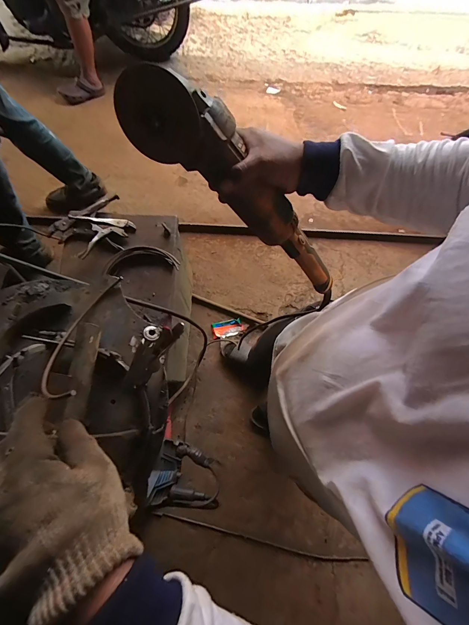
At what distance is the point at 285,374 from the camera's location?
1.142ft

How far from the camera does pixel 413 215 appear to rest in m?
0.365

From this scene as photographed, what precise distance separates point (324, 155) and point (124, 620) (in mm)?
466

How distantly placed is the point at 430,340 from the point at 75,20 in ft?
6.558

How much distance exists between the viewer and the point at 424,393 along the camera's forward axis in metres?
0.202

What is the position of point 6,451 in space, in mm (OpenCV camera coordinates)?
(-170, 104, 222)

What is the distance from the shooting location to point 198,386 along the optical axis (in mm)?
1258

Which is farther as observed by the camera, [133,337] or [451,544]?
[133,337]

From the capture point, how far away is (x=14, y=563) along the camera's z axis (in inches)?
7.32

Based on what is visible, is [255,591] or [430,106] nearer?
[255,591]

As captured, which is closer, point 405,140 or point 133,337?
point 133,337

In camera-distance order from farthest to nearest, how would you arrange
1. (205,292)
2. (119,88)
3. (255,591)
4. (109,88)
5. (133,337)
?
(109,88) → (205,292) → (255,591) → (133,337) → (119,88)

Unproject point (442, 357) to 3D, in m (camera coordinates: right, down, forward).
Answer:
(0.136, 0.030, 0.195)

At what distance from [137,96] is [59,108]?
1715 mm

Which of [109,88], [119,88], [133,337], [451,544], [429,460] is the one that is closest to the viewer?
[451,544]

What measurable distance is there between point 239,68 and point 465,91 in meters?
1.427

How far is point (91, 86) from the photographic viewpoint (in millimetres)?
1636

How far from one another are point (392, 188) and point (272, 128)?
174.8 cm

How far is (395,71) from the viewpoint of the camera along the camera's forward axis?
195.3 centimetres

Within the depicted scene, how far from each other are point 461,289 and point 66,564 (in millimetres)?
309

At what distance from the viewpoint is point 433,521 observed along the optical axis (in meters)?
0.171

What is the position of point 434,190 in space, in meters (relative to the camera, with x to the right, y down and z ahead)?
(0.225, -0.137, 0.336)

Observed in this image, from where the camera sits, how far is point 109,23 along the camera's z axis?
5.339ft
